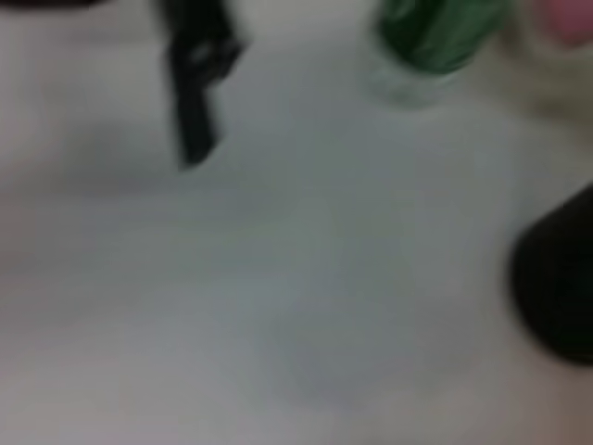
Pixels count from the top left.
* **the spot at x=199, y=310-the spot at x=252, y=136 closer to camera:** The spot at x=199, y=310
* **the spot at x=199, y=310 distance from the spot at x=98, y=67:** 13.7cm
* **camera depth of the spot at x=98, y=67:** 28.9cm
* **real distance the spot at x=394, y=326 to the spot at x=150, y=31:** 19.9cm
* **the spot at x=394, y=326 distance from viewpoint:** 26.6cm
